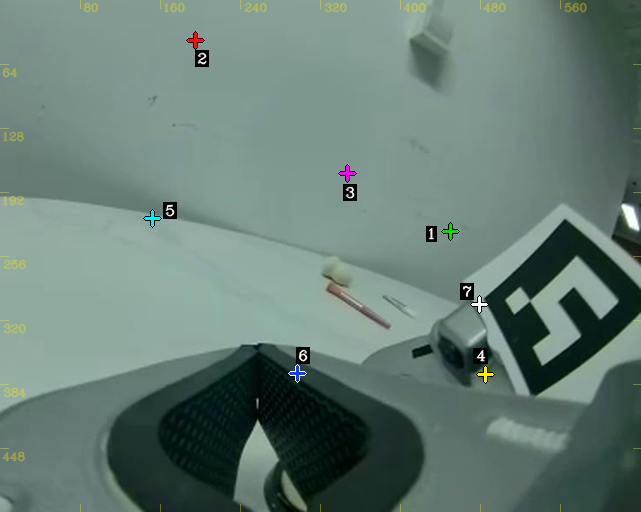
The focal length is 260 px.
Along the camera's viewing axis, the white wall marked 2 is 13.6 inches out.
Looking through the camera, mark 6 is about 3.5 inches away.
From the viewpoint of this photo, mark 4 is 4.5 inches away.
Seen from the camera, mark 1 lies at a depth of 28.5 inches.
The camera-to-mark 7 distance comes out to 4.8 inches.
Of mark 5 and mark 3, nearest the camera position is mark 5.
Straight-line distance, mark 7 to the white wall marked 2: 22.3 inches.
